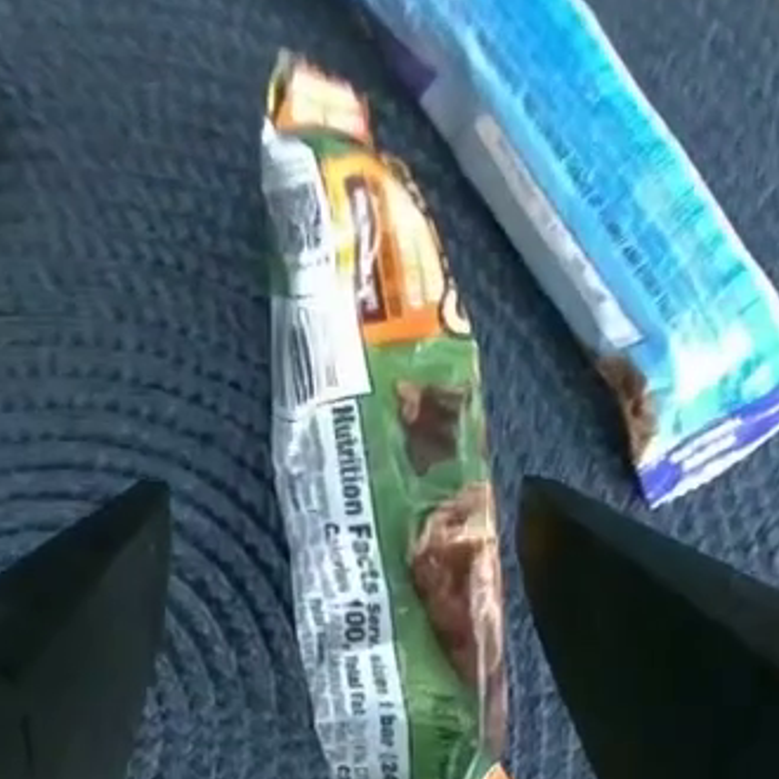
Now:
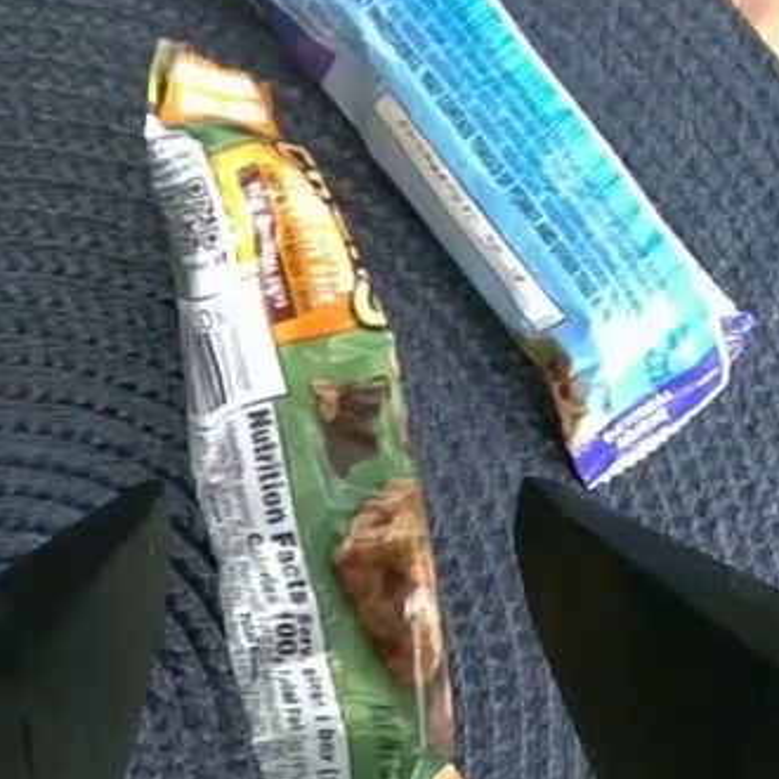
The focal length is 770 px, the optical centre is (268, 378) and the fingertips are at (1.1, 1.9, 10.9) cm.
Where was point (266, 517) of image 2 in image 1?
[344, 508]
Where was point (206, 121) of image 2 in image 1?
[318, 130]
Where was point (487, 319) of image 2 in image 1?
[562, 336]
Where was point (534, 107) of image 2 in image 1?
[628, 134]
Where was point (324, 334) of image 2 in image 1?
[411, 338]
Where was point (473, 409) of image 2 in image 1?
[542, 422]
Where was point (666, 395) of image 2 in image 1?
[736, 421]
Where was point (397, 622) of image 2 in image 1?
[464, 617]
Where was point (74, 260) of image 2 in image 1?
[172, 253]
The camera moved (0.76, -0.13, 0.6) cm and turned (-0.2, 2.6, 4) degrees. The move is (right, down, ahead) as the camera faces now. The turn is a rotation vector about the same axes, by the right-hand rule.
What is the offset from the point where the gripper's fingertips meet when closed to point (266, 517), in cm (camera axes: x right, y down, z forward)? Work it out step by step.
Same point in image 1: (344, 508)
Lens distortion: small
With the camera's turn undone = (344, 508) rotated by (0.2, -2.6, -4) degrees = (318, 500)
Shift in x = 318 - 266 = 52 px
Pixels from centre = 318 - 268 = 50 px
Depth = (focal length * move right - pixels from centre * move ahead) / shift = (770 * 0.76 - 50 * 0.6) / 52 = (585.2 - 30) / 52 = 555.2 / 52 = 10.7 cm
Right of the camera = (x - centre x) * depth / focal length = (266 - 268) * 10.7 / 770 = 0.0 cm
Down from the camera = (y - centre y) * depth / focal length = (517 - 378) * 10.7 / 770 = 1.9 cm
From the fingertips = (right, down, depth) - fingertips = (0.0, 1.9, 10.7) - (1.1, 1.9, 10.9) = (-1.1, 0.0, -0.2) cm
Between the fingers? yes
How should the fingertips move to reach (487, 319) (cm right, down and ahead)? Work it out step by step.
Same point in image 1: (562, 336)
Lens distortion: small
With the camera's turn undone = (562, 336) rotated by (0.2, -2.6, -4) degrees = (519, 315)
Shift in x = 519 - 487 = 32 px
Pixels from centre = 519 - 268 = 251 px
Depth = (focal length * move right - pixels from centre * move ahead) / shift = (770 * 0.76 - 251 * 0.6) / 32 = (585.2 - 150.6) / 32 = 434.6 / 32 = 13.6 cm
Right of the camera = (x - centre x) * depth / focal length = (487 - 268) * 13.6 / 770 = 3.9 cm
Down from the camera = (y - centre y) * depth / focal length = (319 - 378) * 13.6 / 770 = -1.0 cm
From the fingertips = (right, down, depth) - fingertips = (3.9, -1.0, 13.6) - (1.1, 1.9, 10.9) = (2.8, -2.9, 2.7) cm
Between the fingers? no
